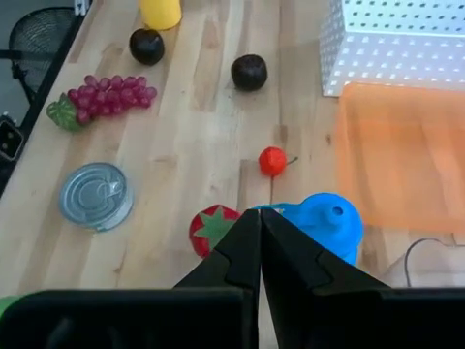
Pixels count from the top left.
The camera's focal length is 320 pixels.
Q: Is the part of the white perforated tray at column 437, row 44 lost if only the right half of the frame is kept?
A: No
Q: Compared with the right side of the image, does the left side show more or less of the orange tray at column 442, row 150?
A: Less
